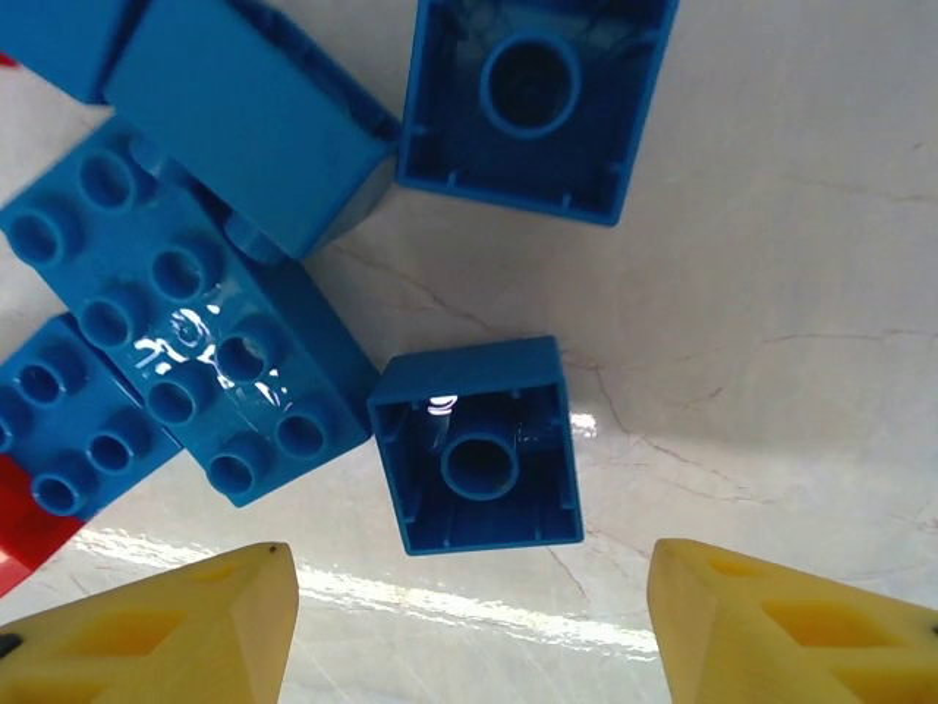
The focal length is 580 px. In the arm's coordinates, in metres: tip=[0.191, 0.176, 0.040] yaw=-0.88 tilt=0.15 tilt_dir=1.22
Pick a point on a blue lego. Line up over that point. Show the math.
Blue lego: pixel (471, 421)
Where the gripper would land: (475, 535)
Error right in the image ≈ -0.001 m
Error up in the image ≈ 0.021 m
Image right, in the arm's axes = (cos(yaw), sin(yaw)) = (cos(-0.88), sin(-0.88)) = (0.637, -0.771)
Image up, in the arm's axes = (-sin(yaw), cos(yaw)) = (0.771, 0.637)
Move = error right × image right + error up × image up = -0.001 × (0.637, -0.771) + 0.021 × (0.771, 0.637) = (0.016, 0.014) m
New position = tip + move = (0.191, 0.176) + (0.016, 0.014) = (0.207, 0.190) m
Distance to move = √(0.016² + 0.014²) = 0.021 m
Already lined up (within 0.02 m)? 0.021 ≥ 0.02, so no
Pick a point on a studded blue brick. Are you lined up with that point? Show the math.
Studded blue brick: pixel (76, 426)
Where the gripper would land: (475, 535)
Error right in the image ≈ -0.073 m
Error up in the image ≈ 0.019 m
Image right, in the arm's axes = (cos(yaw), sin(yaw)) = (cos(-0.88), sin(-0.88)) = (0.637, -0.771)
Image up, in the arm's axes = (-sin(yaw), cos(yaw)) = (0.771, 0.637)
Move = error right × image right + error up × image up = -0.073 × (0.637, -0.771) + 0.019 × (0.771, 0.637) = (-0.032, 0.068) m
New position = tip + move = (0.191, 0.176) + (-0.032, 0.068) = (0.159, 0.244) m
Distance to move = √((-0.032)² + 0.068²) = 0.075 m
Lined up (within 0.02 m)? 0.075 ≥ 0.02, so no
